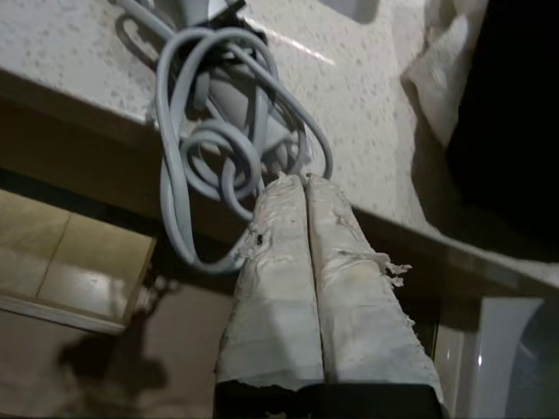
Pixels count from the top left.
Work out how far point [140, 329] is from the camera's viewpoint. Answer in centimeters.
71.2
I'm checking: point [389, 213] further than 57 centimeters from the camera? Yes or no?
no
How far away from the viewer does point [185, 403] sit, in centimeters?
71.8
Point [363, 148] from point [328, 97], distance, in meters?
0.040
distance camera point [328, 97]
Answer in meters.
0.265
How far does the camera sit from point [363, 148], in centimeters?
26.9
